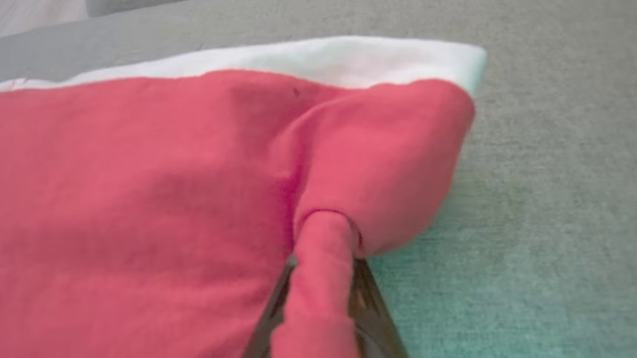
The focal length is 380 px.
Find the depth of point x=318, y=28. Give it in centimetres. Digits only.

19.5

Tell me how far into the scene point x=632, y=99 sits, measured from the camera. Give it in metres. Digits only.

0.137

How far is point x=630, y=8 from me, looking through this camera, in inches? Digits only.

6.8

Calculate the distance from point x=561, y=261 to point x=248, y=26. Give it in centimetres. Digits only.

17.8

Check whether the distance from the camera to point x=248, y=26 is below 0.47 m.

yep

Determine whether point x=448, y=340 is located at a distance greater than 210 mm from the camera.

nope

